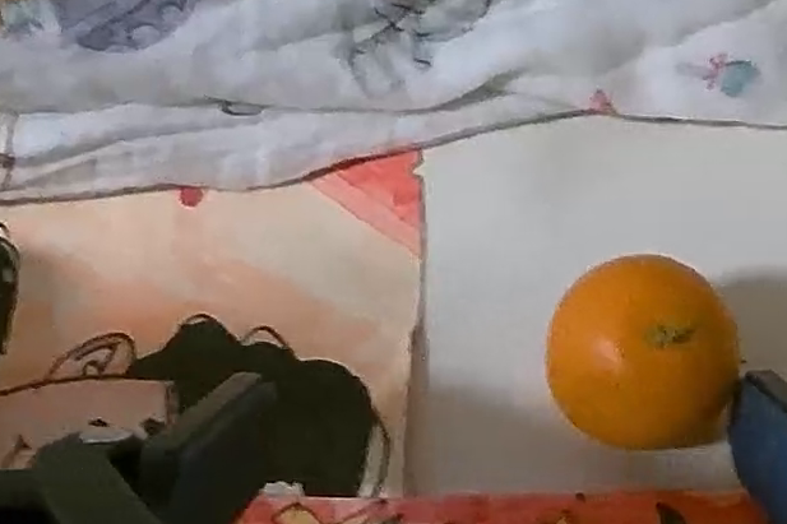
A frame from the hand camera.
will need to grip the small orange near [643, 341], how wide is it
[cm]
about 3.2cm

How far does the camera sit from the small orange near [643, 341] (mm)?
about 147mm

